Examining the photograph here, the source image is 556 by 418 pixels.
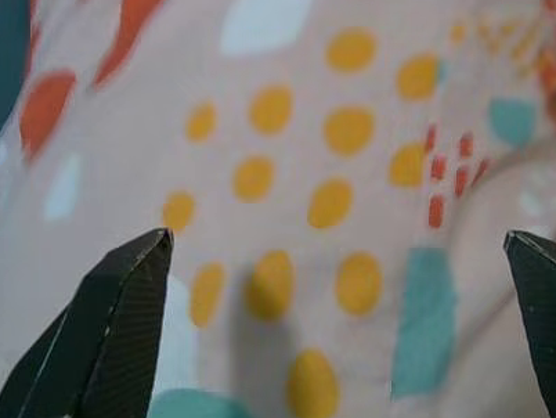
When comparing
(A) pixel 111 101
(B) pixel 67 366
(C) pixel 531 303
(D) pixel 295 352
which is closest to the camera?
(B) pixel 67 366

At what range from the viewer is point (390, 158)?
15.1 centimetres

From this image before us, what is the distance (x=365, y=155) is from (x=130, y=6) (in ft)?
0.447

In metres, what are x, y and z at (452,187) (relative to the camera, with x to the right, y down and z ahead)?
(0.047, -0.006, 0.148)

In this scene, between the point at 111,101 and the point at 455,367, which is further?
the point at 111,101

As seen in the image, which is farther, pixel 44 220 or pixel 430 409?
pixel 44 220

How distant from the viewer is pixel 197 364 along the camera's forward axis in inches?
5.93

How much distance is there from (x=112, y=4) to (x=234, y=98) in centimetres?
10.8

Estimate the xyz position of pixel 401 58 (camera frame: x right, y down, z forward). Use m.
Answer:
(0.036, -0.044, 0.160)

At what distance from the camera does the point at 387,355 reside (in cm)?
13.6

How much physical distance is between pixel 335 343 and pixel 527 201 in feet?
0.220

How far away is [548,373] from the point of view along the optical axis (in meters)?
0.096

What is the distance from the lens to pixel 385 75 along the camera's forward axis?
0.520 feet

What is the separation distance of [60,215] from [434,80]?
5.48 inches

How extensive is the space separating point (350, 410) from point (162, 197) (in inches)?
3.26

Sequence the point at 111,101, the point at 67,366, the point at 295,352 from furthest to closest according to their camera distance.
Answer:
the point at 111,101 → the point at 295,352 → the point at 67,366

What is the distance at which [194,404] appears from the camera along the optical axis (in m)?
0.148

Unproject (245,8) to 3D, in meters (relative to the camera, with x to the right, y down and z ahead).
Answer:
(-0.011, -0.068, 0.186)

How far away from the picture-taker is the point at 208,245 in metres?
0.159

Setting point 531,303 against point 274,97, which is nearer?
point 531,303

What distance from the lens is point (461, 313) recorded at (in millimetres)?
137

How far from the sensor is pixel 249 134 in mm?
165

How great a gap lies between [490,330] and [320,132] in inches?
2.67
